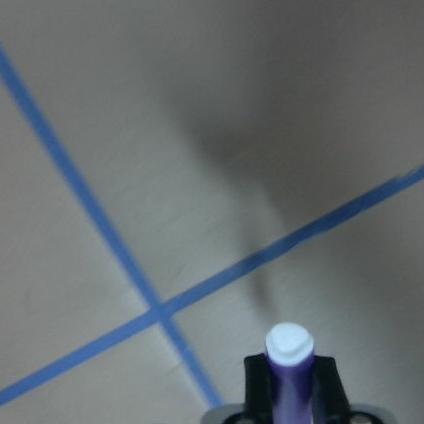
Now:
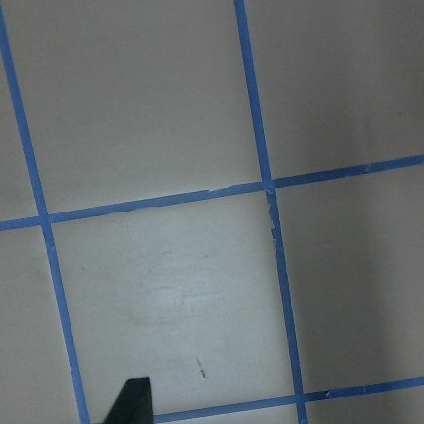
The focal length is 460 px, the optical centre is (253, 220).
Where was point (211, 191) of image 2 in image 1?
[403, 176]
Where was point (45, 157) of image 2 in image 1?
[124, 219]
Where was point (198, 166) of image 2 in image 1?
[373, 143]
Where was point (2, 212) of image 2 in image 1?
[91, 324]
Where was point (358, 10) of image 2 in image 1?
out of view
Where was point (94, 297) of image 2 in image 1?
hidden
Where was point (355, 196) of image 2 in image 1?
out of view
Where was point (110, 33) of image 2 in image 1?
out of view
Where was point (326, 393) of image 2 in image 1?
out of view
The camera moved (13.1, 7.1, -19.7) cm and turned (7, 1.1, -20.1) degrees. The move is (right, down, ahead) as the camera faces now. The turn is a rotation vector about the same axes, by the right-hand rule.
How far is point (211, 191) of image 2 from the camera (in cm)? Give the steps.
In image 1: (403, 176)
Lens distortion: small
Corrected for the turn = (403, 176) rotated by (-7, -1.1, 20.1) degrees = (390, 284)
Shift in x = 390 - 211 = 179 px
Pixels from centre = 390 - 253 = 137 px
Depth = (focal length × move right - pixels from centre × move ahead) / shift = (460 × 13.1 - 137 × (-19.7)) / 179 = (6026 - (-2698.9)) / 179 = 8724.9 / 179 = 48.7 cm
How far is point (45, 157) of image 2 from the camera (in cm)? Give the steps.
In image 1: (124, 219)
Lens distortion: small
Corrected for the turn = (124, 219) rotated by (-7, -1.1, 20.1) degrees = (113, 228)
Shift in y = 228 - 157 = 71 px
Pixels from centre = 228 - 220 = 8 px
Depth = (focal length × move down - pixels from centre × move ahead) / shift = (460 × 7.1 - 8 × (-19.7)) / 71 = (3266 - (-157.6)) / 71 = 3423.6 / 71 = 48.2 cm
